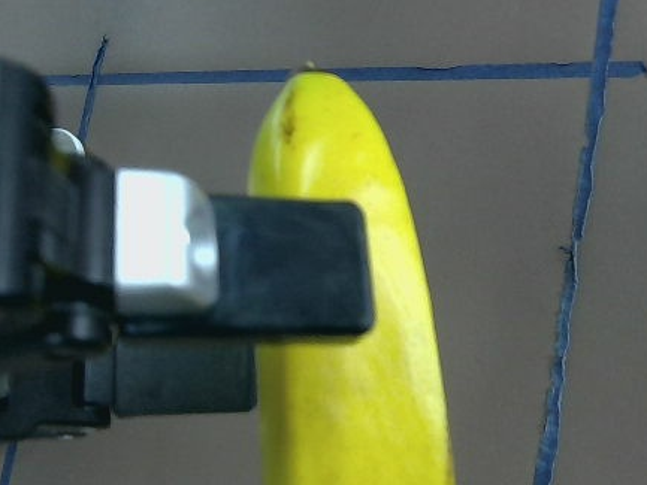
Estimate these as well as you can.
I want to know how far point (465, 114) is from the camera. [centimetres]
44.8 centimetres.
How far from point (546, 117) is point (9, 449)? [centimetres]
47.4 centimetres.
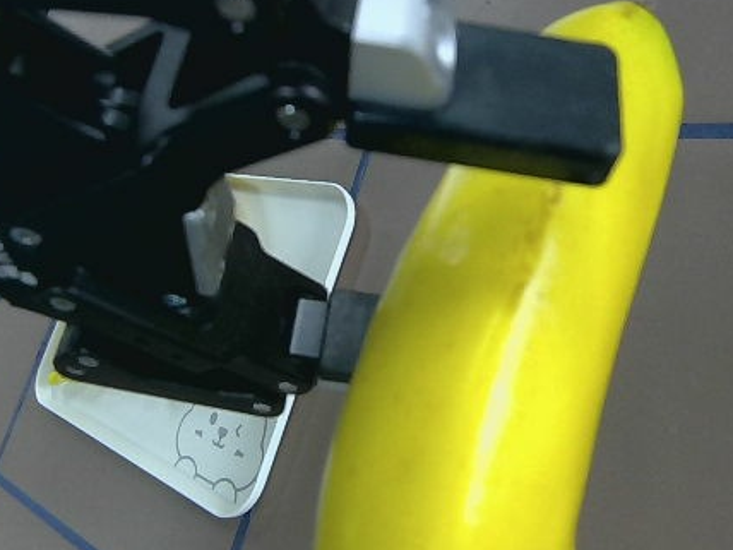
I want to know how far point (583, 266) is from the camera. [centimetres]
13.3 centimetres.
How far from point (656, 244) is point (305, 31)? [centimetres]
38.5 centimetres.
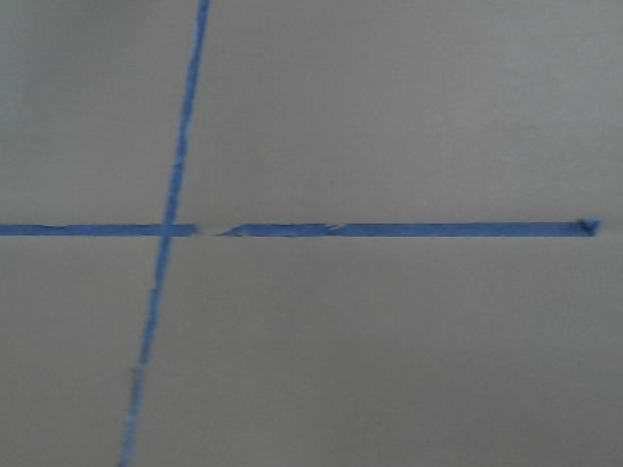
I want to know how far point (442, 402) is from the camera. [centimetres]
38.9 centimetres.
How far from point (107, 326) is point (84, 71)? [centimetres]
24.0 centimetres.
